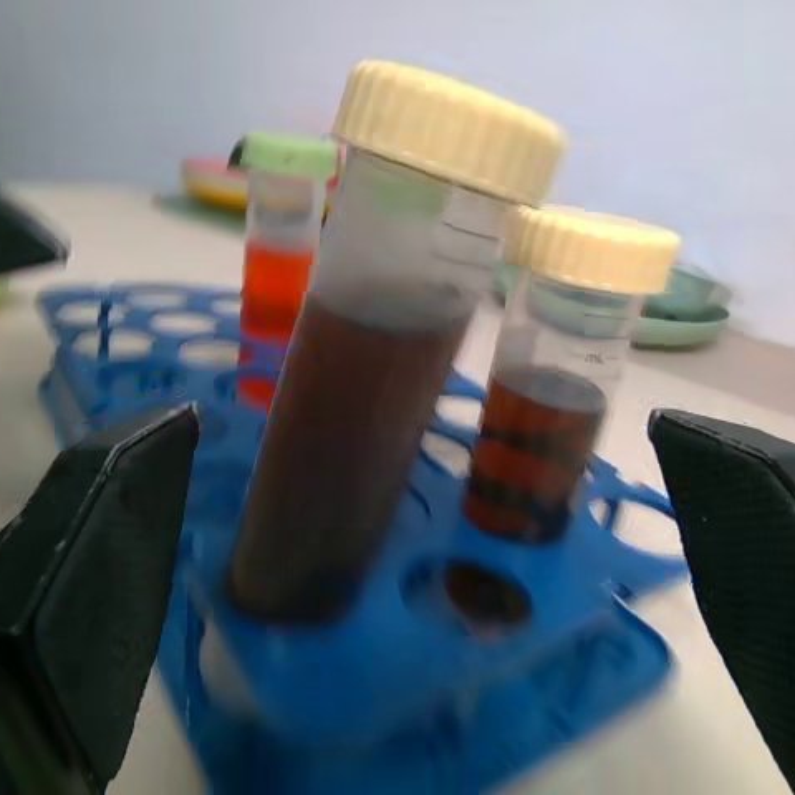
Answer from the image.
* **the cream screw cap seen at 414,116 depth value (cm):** 9
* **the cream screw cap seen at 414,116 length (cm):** 3
